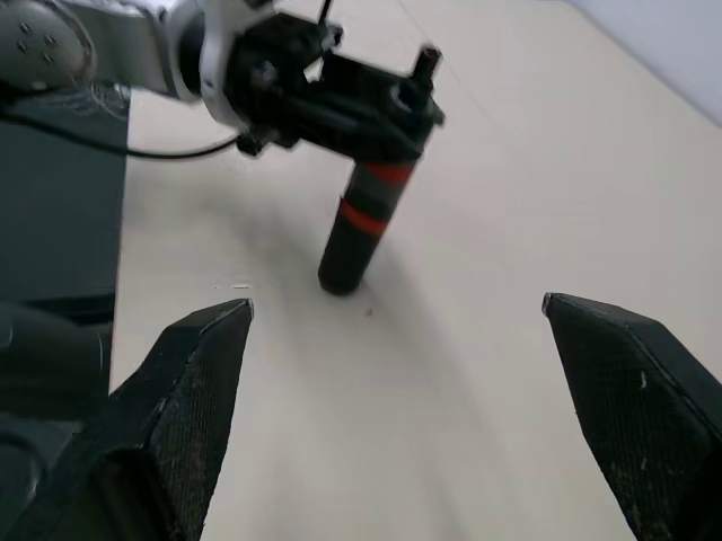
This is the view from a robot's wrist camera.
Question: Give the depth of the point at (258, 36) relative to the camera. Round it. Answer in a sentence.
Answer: Looking through the camera, the point at (258, 36) is about 8in away.

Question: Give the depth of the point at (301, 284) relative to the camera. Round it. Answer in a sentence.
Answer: Looking through the camera, the point at (301, 284) is about 11in away.

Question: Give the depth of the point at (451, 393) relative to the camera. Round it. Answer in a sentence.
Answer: Looking through the camera, the point at (451, 393) is about 10in away.

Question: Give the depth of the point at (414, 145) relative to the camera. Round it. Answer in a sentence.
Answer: Looking through the camera, the point at (414, 145) is about 8in away.

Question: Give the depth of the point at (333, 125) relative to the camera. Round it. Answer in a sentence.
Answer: Looking through the camera, the point at (333, 125) is about 8in away.

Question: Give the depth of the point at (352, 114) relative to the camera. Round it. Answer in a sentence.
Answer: Looking through the camera, the point at (352, 114) is about 8in away.

